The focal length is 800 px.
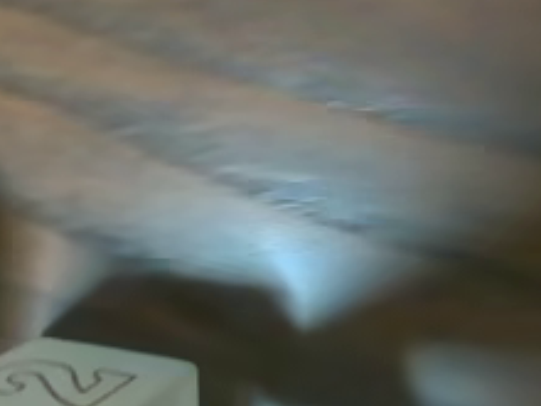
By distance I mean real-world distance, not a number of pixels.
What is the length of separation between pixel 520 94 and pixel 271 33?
0.029 metres

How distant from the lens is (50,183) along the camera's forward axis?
0.116 meters

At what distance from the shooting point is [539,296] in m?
0.092

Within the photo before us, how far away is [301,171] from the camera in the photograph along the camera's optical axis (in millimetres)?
100

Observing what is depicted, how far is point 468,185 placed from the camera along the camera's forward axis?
9.3 centimetres

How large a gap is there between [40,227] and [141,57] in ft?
0.102

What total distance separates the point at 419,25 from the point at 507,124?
14 millimetres

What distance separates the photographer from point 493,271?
0.307 feet

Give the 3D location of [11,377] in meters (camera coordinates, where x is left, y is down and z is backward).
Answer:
(0.034, 0.023, -0.102)

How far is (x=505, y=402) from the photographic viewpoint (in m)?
0.096

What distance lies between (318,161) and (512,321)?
0.029 metres

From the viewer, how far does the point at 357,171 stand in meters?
0.097

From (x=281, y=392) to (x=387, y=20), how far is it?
0.161 feet

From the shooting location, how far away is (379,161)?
9.6cm

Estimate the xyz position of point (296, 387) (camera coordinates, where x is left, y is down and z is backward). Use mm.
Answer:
(-3, 24, -106)

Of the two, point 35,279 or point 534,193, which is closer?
point 534,193

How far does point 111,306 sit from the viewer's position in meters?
0.115

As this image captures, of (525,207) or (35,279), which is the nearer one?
(525,207)

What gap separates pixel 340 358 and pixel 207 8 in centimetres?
4.7

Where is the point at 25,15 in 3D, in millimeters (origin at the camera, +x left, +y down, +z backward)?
(35, -27, -112)
